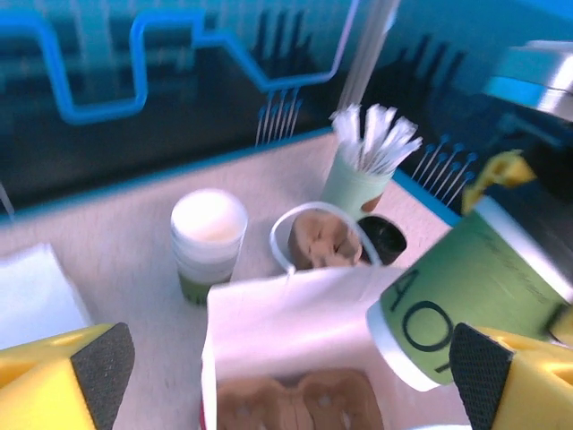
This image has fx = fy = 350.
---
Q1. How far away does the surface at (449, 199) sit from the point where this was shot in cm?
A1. 82.9 cm

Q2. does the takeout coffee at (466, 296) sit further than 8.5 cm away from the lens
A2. yes

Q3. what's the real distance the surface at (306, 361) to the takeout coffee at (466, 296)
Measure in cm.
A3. 28.5 cm

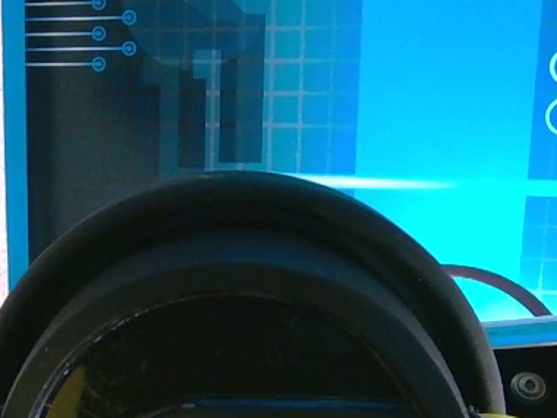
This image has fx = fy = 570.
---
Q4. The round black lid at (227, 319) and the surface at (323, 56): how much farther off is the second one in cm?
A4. 59.7 cm

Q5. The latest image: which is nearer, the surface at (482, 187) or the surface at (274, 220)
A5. the surface at (274, 220)

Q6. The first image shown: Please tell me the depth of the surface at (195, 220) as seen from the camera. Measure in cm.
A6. 42.4 cm

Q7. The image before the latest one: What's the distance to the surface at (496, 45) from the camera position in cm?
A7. 65.4 cm

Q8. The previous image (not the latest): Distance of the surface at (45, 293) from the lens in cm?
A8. 42.7 cm

